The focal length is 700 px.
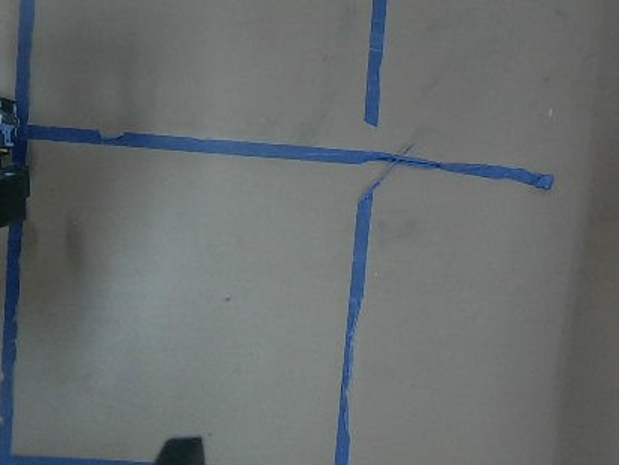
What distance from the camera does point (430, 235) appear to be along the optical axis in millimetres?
500

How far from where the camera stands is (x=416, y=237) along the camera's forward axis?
500 millimetres

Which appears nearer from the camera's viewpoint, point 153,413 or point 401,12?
point 401,12

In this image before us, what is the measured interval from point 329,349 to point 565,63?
0.875ft

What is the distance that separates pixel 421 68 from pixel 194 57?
0.159 metres

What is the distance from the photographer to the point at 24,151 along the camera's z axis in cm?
50.0

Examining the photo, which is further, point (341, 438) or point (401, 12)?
point (341, 438)

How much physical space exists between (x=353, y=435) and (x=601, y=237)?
233 mm

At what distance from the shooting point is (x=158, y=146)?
49.7 centimetres

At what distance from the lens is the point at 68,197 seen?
1.649ft

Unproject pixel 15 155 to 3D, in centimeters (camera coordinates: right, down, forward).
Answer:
(-20.4, -5.4, 50.0)

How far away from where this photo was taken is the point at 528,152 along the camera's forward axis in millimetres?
491

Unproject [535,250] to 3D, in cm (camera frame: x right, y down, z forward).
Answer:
(16.5, 1.3, 50.0)

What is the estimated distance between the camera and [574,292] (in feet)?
1.649

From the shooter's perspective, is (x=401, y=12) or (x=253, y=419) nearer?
(x=401, y=12)

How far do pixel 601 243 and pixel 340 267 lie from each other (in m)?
0.192

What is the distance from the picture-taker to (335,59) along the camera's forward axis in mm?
486

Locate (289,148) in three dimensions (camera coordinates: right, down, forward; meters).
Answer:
(-0.014, -0.060, 0.495)

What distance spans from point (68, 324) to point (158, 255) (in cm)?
8.1

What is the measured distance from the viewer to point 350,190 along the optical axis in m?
0.497

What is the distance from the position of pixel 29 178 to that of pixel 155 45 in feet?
0.411
